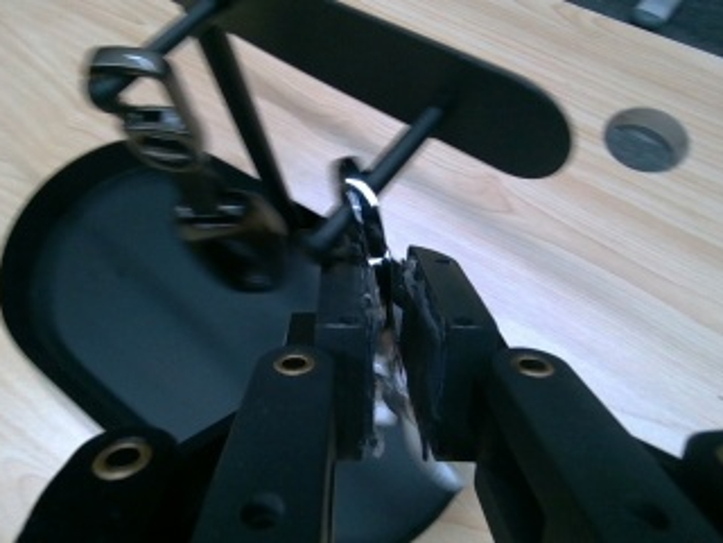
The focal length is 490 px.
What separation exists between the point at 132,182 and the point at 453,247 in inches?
8.50

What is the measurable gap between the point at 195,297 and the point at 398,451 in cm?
14.6

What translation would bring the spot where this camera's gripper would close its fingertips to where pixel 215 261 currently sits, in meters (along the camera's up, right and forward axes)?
(0.010, -0.055, 0.055)

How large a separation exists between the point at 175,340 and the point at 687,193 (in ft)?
1.031

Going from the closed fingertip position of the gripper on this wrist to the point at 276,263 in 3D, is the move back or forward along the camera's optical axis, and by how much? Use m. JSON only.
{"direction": "forward", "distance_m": 0.064}

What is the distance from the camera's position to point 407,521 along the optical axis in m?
0.237

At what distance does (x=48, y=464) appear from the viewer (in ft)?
0.860

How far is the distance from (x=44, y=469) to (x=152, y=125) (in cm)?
23.5

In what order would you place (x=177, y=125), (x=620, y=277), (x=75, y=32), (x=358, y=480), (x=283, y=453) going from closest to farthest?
1. (x=283, y=453)
2. (x=177, y=125)
3. (x=358, y=480)
4. (x=620, y=277)
5. (x=75, y=32)

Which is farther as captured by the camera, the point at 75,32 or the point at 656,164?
the point at 75,32

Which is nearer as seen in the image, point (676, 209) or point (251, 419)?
point (251, 419)

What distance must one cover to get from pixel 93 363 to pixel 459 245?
0.740 feet

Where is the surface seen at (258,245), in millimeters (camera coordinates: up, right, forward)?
(9, -35, 165)

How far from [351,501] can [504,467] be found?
0.638 feet

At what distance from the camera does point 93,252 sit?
308 millimetres

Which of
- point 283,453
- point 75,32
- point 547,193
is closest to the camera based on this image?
point 283,453

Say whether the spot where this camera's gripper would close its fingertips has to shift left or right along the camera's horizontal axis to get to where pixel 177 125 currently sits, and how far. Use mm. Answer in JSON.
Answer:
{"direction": "left", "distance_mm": 52}

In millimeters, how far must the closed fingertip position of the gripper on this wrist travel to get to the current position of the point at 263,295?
185

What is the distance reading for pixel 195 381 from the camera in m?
0.272

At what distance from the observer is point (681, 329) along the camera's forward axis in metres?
0.265

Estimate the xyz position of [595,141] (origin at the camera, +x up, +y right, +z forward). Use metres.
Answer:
(0.082, 0.147, 0.314)

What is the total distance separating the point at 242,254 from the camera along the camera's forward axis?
0.544 feet

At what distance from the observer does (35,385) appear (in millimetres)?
280

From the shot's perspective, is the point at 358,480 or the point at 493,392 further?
the point at 358,480

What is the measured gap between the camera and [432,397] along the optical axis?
82mm

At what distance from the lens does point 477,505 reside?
0.784ft

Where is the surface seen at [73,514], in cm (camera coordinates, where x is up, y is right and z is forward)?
(-2.5, -3.0, 5.0)
